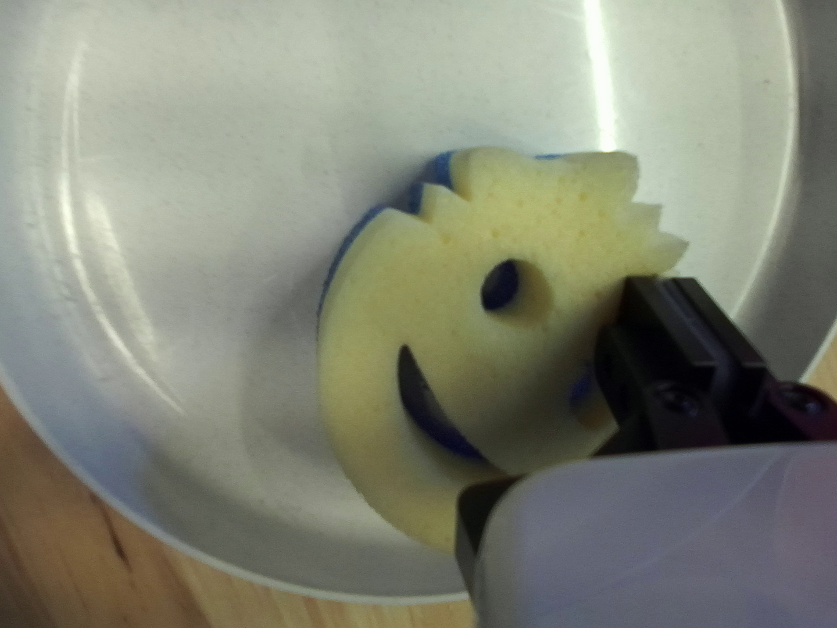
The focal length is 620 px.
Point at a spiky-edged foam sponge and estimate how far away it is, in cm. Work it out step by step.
Location: (386, 303)
Opposite edges: (329, 434), (660, 209)
Size in the image = √((660 − 329)² + (434 − 209)²) = 400 px
Real size ≈ 9.4 cm
Distance = focal length × real size / size in the image = 620 × 9.4 / 400 = 14.6 cm
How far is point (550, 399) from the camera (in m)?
0.15
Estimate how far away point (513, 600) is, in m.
0.07
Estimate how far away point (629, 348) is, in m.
0.14
